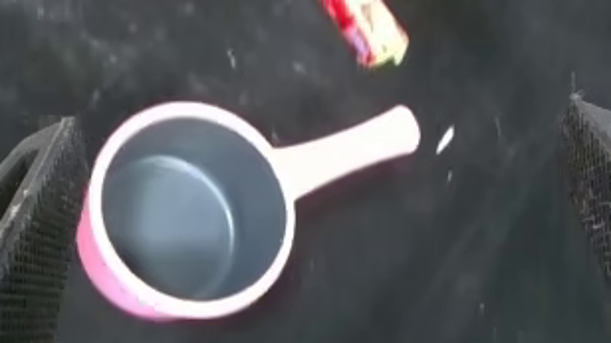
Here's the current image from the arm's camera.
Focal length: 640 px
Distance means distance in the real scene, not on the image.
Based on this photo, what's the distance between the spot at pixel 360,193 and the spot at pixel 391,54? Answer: Roughly 91mm.
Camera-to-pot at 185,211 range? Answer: Roughly 312mm.
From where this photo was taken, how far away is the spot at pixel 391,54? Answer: Roughly 394mm.
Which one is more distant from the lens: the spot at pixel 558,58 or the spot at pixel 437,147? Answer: The spot at pixel 558,58.
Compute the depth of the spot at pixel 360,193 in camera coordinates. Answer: Roughly 366mm.
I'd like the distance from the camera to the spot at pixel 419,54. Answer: Roughly 422mm.
